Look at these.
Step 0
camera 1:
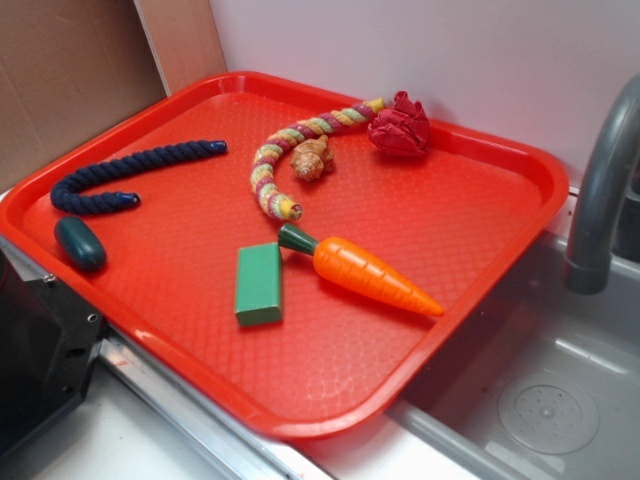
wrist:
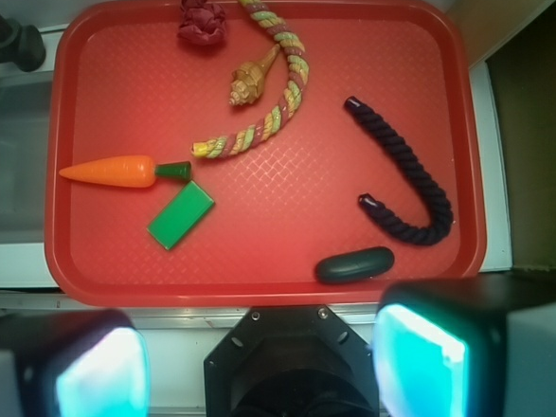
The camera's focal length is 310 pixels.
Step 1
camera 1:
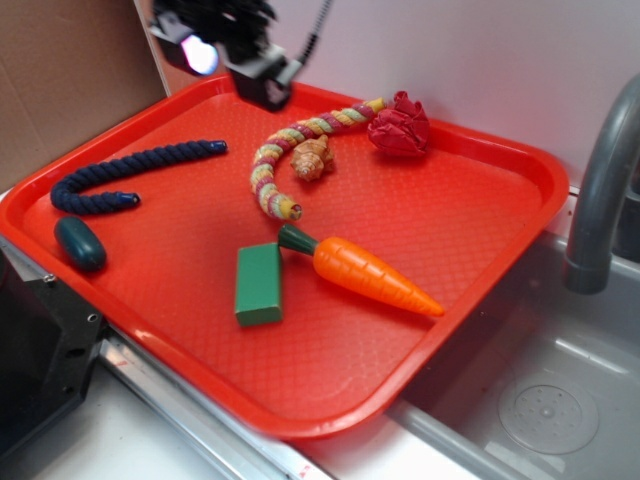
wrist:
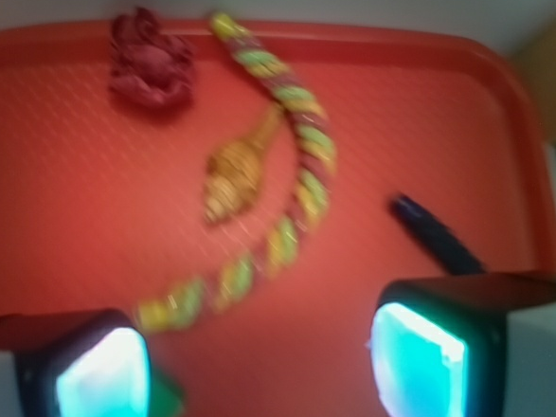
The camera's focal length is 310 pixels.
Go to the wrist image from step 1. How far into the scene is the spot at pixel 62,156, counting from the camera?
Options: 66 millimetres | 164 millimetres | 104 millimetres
164 millimetres

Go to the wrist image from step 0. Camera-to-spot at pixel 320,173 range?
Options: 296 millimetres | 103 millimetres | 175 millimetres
296 millimetres

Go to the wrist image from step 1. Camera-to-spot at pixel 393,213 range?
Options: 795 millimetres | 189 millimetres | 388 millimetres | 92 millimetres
189 millimetres

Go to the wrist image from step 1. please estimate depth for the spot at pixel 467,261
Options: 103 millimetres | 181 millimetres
181 millimetres

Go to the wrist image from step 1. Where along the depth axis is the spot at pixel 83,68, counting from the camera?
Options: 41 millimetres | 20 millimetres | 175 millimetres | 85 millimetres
175 millimetres

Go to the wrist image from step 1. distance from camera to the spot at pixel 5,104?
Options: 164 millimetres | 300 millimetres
164 millimetres

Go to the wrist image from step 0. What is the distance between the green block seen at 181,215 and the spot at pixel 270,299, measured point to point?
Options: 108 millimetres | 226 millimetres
108 millimetres

